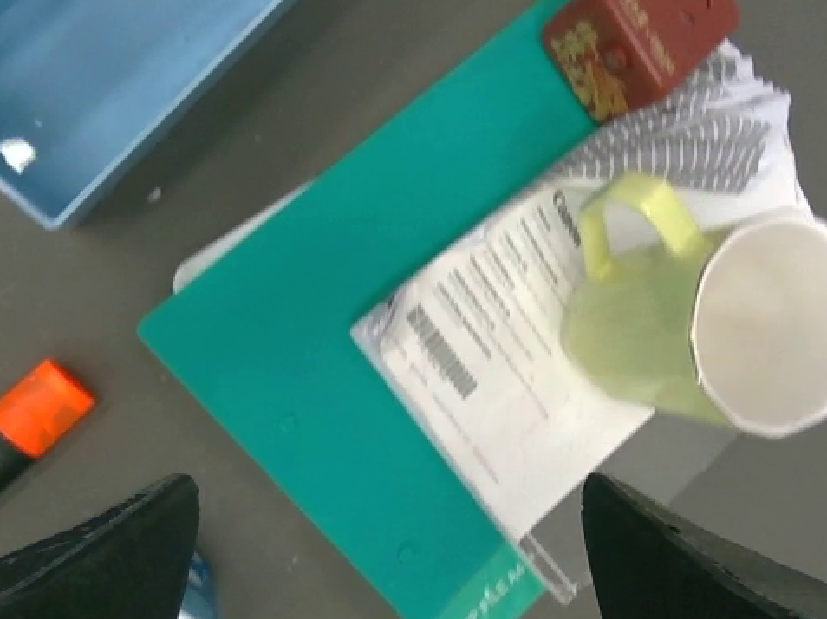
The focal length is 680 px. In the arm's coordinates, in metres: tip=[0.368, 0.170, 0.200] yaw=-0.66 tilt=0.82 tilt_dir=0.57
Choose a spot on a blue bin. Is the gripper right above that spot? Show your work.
Blue bin: pixel (49, 78)
Spot straight below the gripper: (266, 400)
Gap right in the picture ≈ -0.084 m
Gap up in the picture ≈ 0.131 m
Picture right, in the arm's axes = (cos(yaw), sin(yaw)) = (cos(-0.66), sin(-0.66)) = (0.790, -0.613)
Picture up, in the arm's axes = (-sin(yaw), cos(yaw)) = (0.613, 0.790)
Move = gap right × picture right + gap up × picture up = -0.084 × (0.790, -0.613) + 0.131 × (0.613, 0.790) = (0.014, 0.155) m
Goal = tip + move = (0.368, 0.170) + (0.014, 0.155) = (0.382, 0.325) m
Distance to move = √(0.014² + 0.155²) = 0.156 m
Lined up (within 0.02 m)? 0.156 ≥ 0.02, so no
